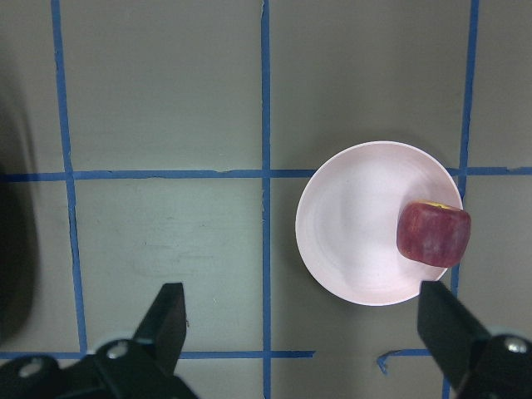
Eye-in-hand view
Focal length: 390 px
remaining fingertip advance to the apple:
9.7 inches
left/right shift for the apple:
5.9 inches to the right
side offset from the fingertips to the plate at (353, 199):
3.1 inches to the right
